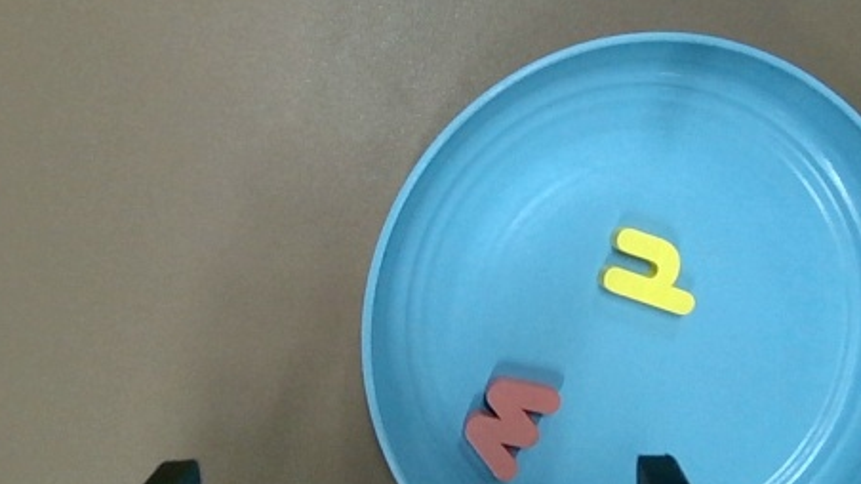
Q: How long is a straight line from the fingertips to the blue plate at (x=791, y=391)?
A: around 6.4 inches
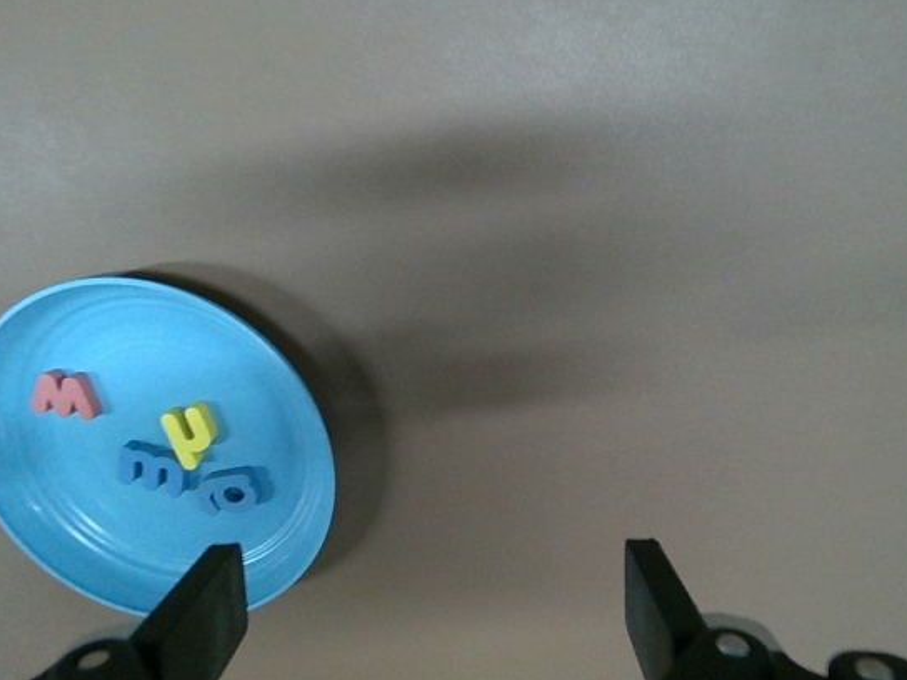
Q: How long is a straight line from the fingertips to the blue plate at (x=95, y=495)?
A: around 11.3 inches
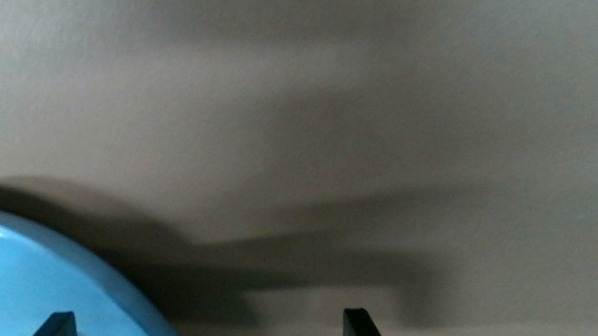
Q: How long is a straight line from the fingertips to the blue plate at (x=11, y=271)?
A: around 3.7 inches
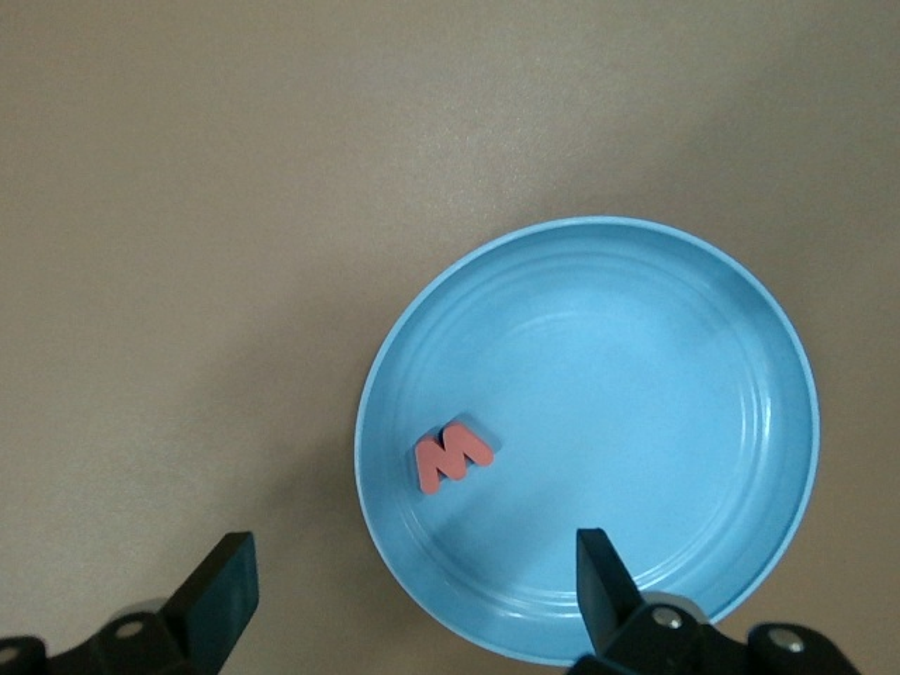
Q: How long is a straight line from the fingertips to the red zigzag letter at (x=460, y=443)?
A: around 3.2 inches
